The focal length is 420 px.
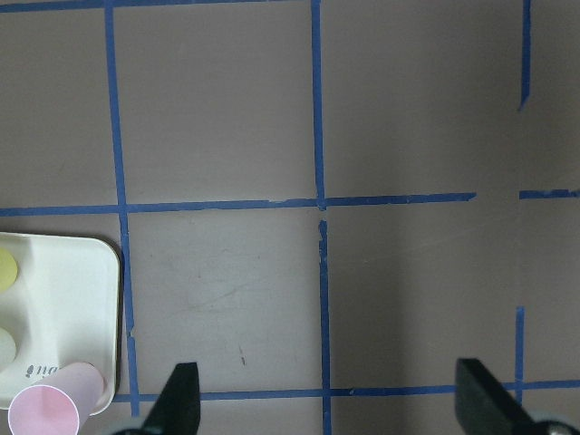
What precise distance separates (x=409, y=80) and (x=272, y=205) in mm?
218

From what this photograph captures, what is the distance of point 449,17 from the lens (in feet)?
1.591

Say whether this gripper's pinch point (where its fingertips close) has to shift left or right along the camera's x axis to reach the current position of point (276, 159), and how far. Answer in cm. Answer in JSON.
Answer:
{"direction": "left", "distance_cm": 3.1}

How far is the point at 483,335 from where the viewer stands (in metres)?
0.521

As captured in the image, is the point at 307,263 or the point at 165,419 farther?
the point at 307,263

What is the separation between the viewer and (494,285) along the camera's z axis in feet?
1.689

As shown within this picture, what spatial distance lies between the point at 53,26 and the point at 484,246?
574mm

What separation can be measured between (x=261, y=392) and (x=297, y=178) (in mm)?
273

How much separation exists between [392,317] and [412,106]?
256 mm

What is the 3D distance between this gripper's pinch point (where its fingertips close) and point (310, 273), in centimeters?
35.4

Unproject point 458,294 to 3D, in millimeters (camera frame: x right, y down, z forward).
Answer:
(203, 92, 516)

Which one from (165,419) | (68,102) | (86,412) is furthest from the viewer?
(68,102)

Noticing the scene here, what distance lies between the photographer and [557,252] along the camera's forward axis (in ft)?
1.675

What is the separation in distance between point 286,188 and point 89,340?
309 mm

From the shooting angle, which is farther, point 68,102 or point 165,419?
point 68,102

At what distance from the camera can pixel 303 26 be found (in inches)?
19.16

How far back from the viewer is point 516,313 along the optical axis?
518 millimetres

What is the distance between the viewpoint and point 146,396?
20.89 inches

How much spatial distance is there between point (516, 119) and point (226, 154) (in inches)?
13.61

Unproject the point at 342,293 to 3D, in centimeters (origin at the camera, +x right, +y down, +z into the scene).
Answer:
(6.1, 9.1, 51.7)

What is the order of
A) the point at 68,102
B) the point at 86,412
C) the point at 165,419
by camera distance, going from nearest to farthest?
the point at 165,419
the point at 86,412
the point at 68,102

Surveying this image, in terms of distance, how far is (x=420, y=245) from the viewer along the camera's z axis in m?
0.511

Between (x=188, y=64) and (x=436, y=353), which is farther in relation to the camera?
(x=436, y=353)

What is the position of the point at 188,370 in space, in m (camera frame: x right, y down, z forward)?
(-0.035, 0.050, 0.139)

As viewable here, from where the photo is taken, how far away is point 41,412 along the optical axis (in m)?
0.456

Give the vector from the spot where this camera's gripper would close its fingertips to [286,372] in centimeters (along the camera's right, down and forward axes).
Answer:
(-2.0, 13.5, 36.6)

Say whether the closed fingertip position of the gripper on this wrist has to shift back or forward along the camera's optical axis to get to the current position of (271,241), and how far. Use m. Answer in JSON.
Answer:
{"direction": "forward", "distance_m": 0.351}
